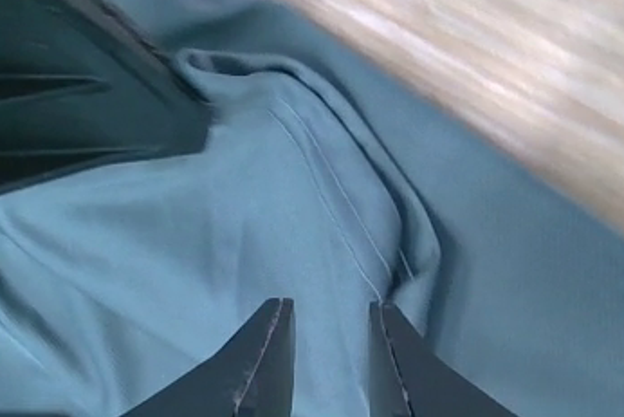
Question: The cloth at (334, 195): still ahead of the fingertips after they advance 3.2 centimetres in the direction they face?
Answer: yes

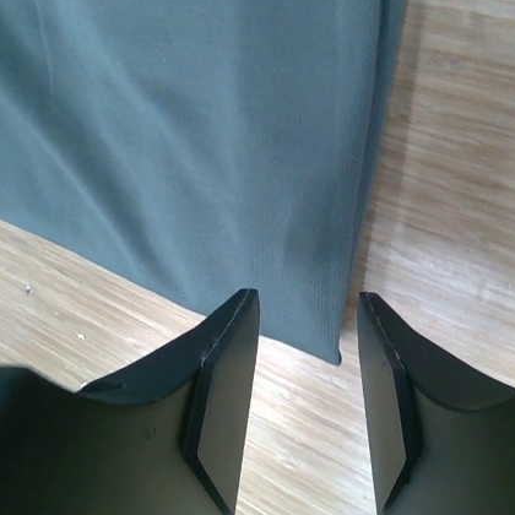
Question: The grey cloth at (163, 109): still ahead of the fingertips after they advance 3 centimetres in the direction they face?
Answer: yes

